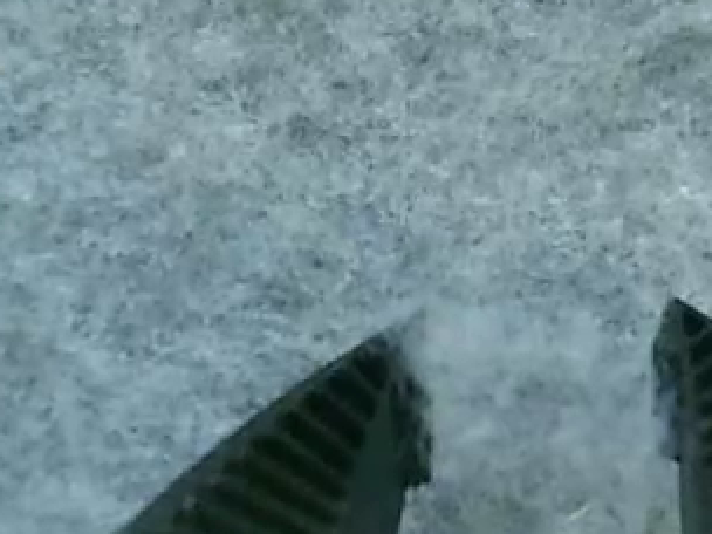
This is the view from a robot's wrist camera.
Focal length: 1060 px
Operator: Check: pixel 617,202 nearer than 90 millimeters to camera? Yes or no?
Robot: no
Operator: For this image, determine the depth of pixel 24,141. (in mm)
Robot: 141
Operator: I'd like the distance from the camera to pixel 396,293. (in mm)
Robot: 134
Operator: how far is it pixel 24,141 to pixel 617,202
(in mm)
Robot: 76
